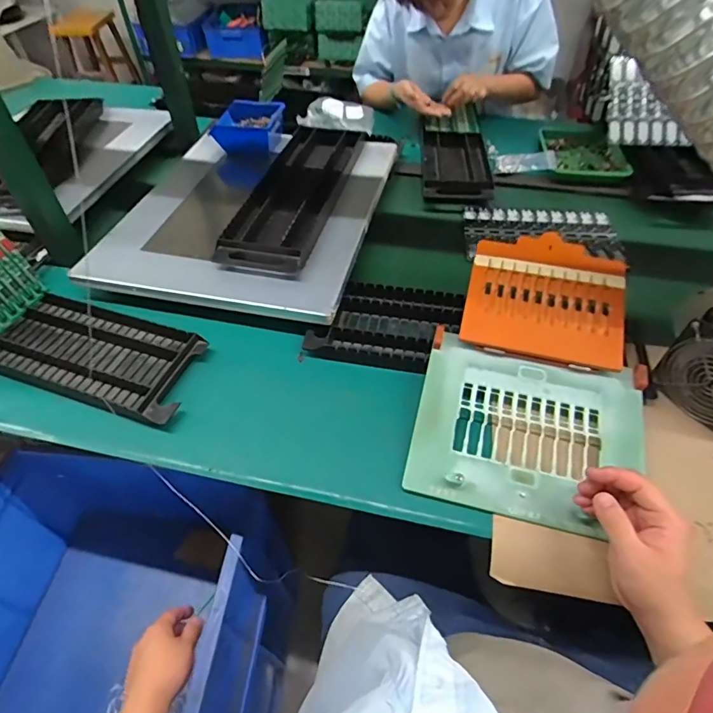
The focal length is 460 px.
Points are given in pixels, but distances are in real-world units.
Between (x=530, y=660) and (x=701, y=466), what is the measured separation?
1.065 ft

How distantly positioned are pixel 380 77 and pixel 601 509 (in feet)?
3.894

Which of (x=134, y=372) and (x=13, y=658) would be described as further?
(x=13, y=658)

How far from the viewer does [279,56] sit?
1.069 m

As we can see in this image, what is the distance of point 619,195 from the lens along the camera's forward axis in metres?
0.898

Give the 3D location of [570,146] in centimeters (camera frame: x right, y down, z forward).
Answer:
(48.7, -47.9, 105.1)

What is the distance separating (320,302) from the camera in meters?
0.653

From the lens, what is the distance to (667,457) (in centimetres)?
53.7

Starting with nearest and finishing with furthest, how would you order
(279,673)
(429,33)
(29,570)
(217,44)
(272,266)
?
(272,266) < (29,570) < (279,673) < (429,33) < (217,44)

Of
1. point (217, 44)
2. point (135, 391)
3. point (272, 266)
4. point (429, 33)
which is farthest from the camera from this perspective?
point (217, 44)

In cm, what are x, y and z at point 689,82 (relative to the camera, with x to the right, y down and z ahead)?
(25.6, -21.1, 35.5)

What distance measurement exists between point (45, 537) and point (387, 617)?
660 millimetres

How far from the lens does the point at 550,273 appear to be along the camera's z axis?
0.625m

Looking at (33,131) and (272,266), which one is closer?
(272,266)

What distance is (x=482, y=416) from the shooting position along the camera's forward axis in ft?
1.892

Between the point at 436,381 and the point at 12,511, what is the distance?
69.9 centimetres

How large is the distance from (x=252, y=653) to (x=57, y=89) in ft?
5.208

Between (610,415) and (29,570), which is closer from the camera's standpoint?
(610,415)

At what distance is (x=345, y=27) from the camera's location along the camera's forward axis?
7.623 ft

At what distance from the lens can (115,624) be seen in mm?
771

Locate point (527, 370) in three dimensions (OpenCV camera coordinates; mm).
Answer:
(217, 17, 585)

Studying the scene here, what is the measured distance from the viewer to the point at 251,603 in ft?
2.529

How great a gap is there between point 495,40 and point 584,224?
57.1cm
